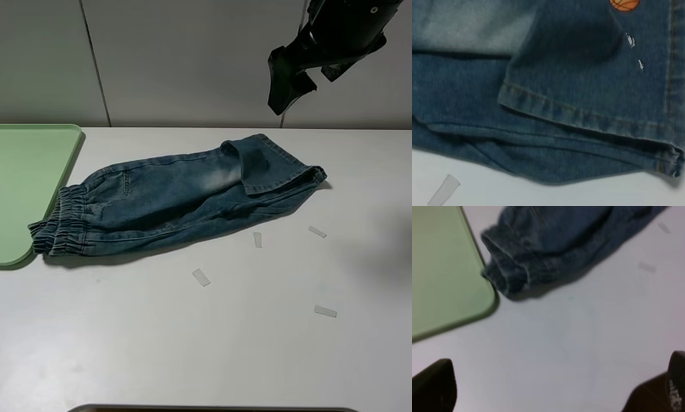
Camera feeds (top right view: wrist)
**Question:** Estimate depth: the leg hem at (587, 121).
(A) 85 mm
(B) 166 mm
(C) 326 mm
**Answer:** C

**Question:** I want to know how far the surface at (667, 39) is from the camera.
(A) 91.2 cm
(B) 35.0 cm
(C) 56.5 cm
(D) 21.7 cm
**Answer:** B

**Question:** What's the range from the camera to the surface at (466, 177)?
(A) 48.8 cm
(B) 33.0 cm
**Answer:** B

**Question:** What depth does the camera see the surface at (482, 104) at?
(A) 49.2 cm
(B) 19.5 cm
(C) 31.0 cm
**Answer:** C

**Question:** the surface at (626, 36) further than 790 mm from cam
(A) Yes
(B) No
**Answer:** B

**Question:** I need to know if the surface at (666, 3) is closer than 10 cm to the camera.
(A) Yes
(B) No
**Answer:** B

